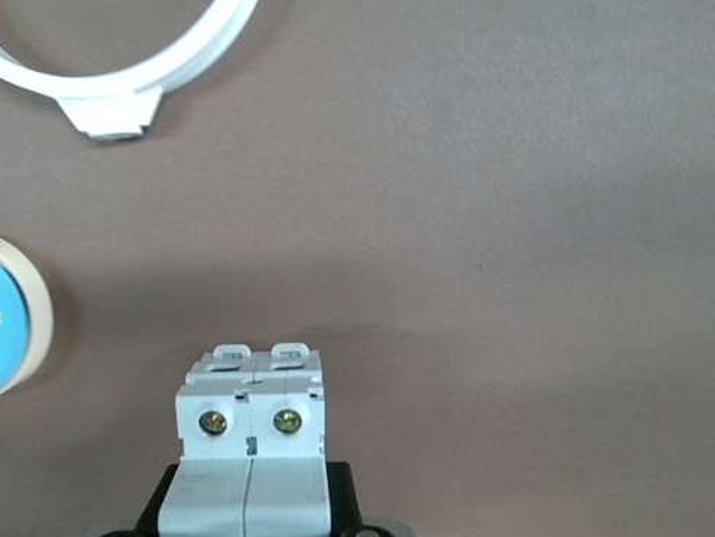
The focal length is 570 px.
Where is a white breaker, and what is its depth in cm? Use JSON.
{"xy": [247, 493], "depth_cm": 12.3}
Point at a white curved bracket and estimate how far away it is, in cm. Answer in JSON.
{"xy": [109, 106], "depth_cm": 18.7}
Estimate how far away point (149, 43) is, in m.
0.20
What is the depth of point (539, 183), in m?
0.20
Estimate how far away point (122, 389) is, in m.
0.22
